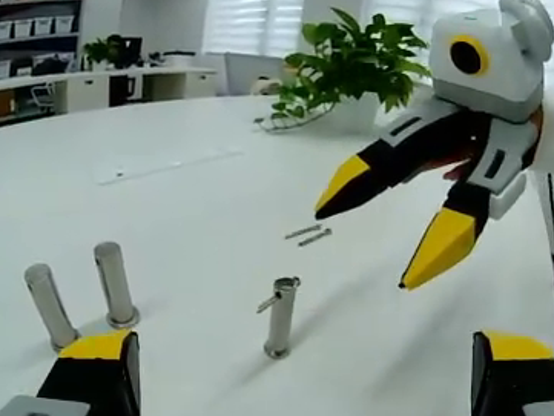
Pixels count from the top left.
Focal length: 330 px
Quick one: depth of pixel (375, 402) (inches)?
Roughly 7.0 inches
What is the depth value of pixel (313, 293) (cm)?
Roughly 27.5 centimetres
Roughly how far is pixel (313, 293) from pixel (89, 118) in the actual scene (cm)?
Roughly 81.2 centimetres
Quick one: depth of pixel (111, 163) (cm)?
Roughly 49.6 centimetres
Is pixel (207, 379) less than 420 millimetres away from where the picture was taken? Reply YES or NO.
YES
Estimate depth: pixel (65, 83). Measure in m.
Roughly 2.191 metres
